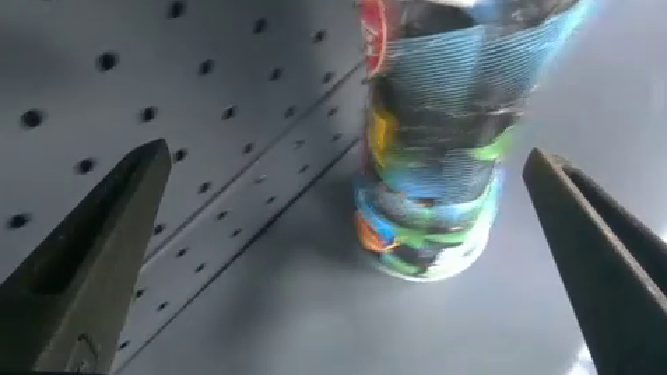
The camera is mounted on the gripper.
* **camera-to-point column 622, row 252 distance:** 9.0 centimeters.
* **distance camera to point column 617, row 238:** 9.3 centimeters.
* **far object point column 636, row 304 vs point column 508, row 199:** Point column 508, row 199.
* **depth order point column 629, row 364 vs point column 155, row 123 - farther:** Point column 155, row 123.
* **point column 642, row 370 depth from viewpoint:** 8.3 centimeters.
* **measured distance point column 642, row 370 to point column 508, row 199:** 17.8 centimeters.
